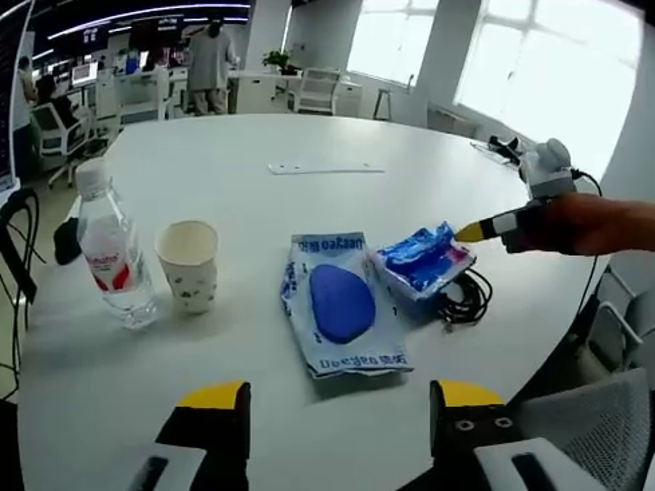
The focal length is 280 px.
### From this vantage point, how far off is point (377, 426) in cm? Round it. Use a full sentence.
Relative to the camera, point (377, 426) sits at a depth of 22 cm.

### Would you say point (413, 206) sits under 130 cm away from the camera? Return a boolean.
True

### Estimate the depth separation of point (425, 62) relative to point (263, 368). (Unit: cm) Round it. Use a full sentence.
In this image, point (425, 62) is behind point (263, 368) by roughly 255 cm.

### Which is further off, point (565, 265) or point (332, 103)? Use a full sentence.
Given point (565, 265) and point (332, 103), the farther one from the lens is point (332, 103).

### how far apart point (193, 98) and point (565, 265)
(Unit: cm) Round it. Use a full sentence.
A straight line from point (193, 98) to point (565, 265) would be 311 cm long.

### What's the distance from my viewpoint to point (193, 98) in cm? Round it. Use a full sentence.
As far as I can tell, point (193, 98) is 236 cm from the camera.

